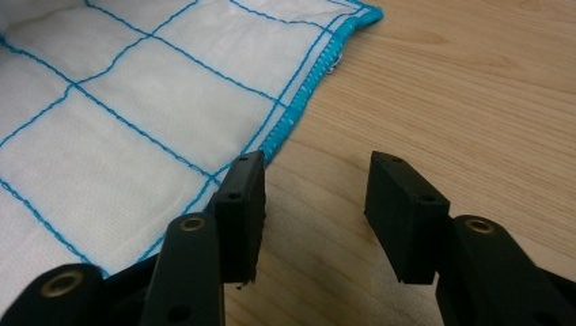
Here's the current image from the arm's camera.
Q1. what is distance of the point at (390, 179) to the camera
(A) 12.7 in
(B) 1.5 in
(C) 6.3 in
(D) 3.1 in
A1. D

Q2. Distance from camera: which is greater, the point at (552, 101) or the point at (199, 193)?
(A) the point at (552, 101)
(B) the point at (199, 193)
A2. A

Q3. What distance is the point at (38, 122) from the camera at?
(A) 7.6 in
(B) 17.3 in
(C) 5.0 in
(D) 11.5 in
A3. C

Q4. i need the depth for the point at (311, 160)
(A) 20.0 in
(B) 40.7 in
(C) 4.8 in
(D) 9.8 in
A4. C

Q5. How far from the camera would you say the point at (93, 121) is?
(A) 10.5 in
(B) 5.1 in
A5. B

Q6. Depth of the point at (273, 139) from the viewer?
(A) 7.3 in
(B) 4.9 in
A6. B

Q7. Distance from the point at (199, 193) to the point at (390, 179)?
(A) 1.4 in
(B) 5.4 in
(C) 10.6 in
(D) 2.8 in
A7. D

